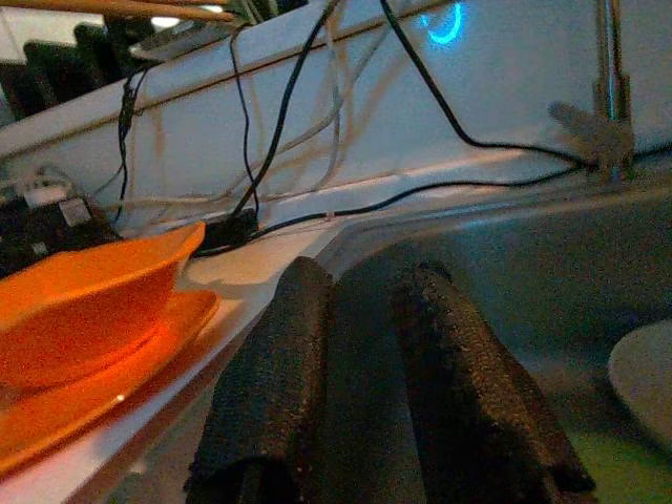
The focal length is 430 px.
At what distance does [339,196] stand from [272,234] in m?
0.095

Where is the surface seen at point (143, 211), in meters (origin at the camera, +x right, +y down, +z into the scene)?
(-0.290, -0.052, 0.630)

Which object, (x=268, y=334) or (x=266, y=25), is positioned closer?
(x=268, y=334)

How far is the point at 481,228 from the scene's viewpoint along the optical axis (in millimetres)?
380

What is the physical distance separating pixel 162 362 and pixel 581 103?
1.388 ft

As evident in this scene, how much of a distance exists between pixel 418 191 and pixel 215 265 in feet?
0.789

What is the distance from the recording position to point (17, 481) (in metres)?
0.192

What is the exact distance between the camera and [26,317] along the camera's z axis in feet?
0.628

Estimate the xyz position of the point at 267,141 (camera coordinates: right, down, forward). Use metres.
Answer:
(-0.083, -0.129, 0.514)

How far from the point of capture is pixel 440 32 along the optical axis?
16.34 inches

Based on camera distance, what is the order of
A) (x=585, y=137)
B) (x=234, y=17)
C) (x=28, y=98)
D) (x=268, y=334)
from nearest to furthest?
1. (x=268, y=334)
2. (x=585, y=137)
3. (x=234, y=17)
4. (x=28, y=98)

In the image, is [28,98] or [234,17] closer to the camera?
[234,17]

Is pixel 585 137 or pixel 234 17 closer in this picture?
pixel 585 137

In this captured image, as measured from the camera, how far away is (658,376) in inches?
12.35

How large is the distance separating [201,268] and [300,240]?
115 mm

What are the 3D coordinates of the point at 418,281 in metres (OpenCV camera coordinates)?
(0.018, 0.008, 0.091)

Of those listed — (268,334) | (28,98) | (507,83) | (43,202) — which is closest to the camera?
(268,334)

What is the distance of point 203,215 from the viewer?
1.930 ft

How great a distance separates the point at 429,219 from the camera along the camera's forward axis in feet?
1.342

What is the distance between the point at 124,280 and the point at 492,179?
364 millimetres

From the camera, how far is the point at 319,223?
505 mm

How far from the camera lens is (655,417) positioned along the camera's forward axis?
0.286 m
